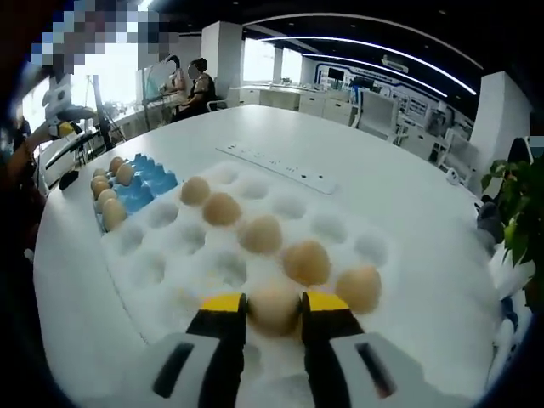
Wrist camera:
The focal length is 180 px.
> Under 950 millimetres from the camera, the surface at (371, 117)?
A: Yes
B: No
B
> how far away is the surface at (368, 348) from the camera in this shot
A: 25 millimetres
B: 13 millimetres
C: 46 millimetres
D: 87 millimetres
C
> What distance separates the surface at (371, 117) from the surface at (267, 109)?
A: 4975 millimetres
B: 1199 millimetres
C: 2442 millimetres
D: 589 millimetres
B
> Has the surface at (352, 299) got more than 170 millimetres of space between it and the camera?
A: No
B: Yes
A
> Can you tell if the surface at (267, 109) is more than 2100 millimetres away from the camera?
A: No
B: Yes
A
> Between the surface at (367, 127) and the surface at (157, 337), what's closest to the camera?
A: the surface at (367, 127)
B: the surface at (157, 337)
B
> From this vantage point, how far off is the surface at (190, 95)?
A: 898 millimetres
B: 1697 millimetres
B
